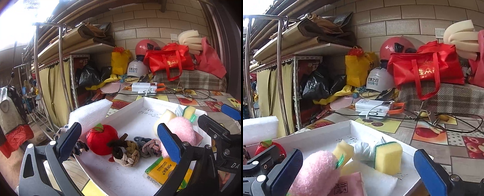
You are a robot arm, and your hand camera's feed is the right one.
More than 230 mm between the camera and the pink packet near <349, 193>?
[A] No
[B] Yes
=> A
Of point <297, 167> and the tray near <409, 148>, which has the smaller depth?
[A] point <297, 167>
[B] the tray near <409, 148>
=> A
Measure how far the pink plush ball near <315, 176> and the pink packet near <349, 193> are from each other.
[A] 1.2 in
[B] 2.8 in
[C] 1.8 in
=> C
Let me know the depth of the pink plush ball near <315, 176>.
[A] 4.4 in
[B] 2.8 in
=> A
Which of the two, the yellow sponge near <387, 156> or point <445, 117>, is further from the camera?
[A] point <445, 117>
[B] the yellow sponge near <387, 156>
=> A
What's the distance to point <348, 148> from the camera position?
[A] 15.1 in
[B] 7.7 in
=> B
